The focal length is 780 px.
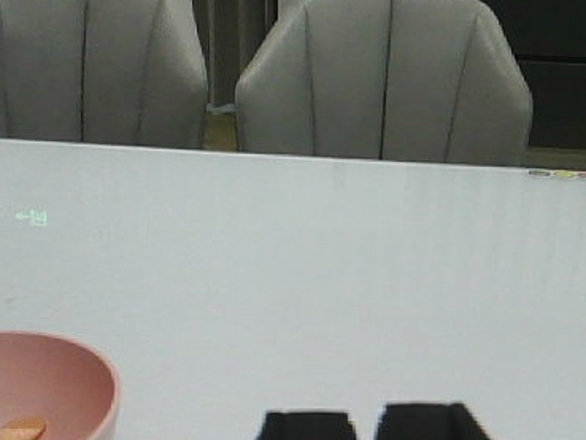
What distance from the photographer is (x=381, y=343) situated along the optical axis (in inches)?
20.71

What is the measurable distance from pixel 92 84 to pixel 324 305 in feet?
3.19

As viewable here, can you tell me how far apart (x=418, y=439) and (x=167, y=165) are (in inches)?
31.39

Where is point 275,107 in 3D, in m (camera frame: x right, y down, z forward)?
(-0.028, -0.183, 1.285)

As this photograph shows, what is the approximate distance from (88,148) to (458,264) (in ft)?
1.60

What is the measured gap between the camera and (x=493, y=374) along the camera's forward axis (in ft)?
1.61

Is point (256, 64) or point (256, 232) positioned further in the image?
point (256, 64)

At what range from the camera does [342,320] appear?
21.91 inches

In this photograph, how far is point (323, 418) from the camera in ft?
0.38

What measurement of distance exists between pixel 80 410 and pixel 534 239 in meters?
0.46

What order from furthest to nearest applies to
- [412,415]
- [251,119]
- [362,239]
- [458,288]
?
[251,119]
[362,239]
[458,288]
[412,415]

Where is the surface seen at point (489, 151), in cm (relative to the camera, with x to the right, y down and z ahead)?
(31.7, -11.0, 124.4)

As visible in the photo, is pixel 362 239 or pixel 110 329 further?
pixel 362 239

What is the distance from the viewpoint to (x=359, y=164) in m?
0.91

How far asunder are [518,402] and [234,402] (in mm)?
171

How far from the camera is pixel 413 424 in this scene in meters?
0.11

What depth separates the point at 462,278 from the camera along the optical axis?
62.5 centimetres

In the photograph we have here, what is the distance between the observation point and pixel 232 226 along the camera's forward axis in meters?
0.72

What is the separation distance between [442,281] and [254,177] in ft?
0.99

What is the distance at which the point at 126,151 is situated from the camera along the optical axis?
935 mm

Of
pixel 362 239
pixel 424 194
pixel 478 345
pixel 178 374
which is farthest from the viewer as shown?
pixel 424 194

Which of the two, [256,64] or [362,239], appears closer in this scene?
[362,239]

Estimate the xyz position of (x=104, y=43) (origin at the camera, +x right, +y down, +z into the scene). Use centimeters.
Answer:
(-32.6, -30.5, 140.5)
